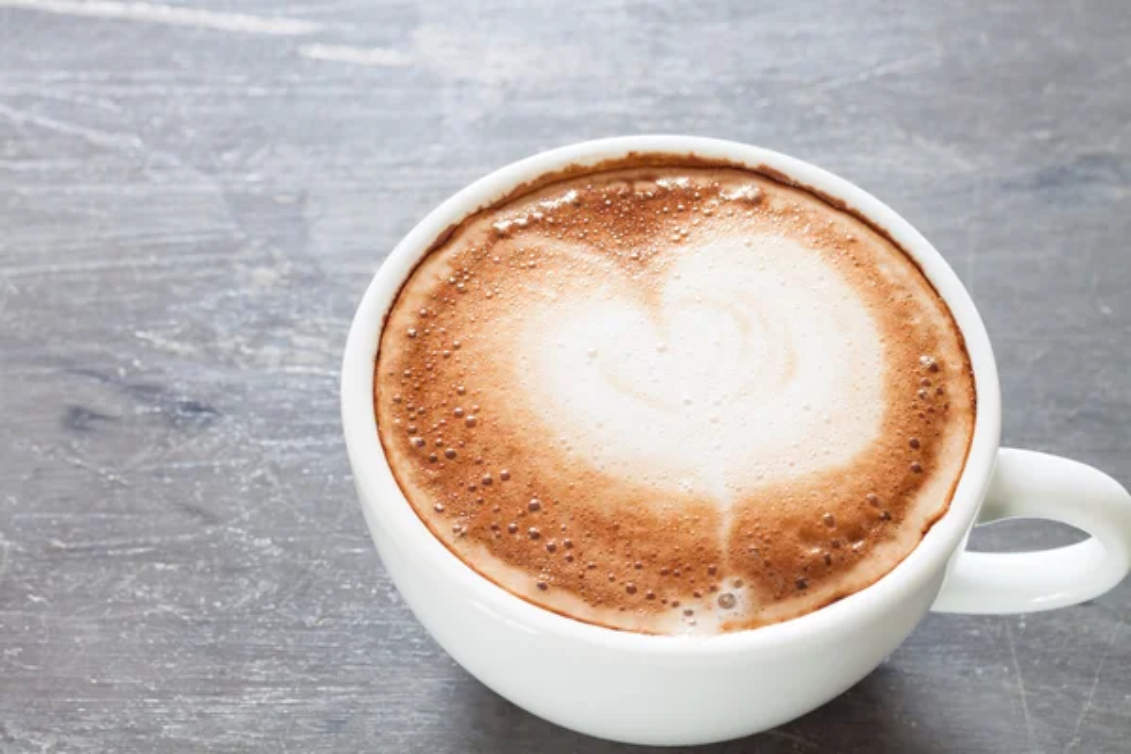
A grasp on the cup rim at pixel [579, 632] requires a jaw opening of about 9.5 cm.
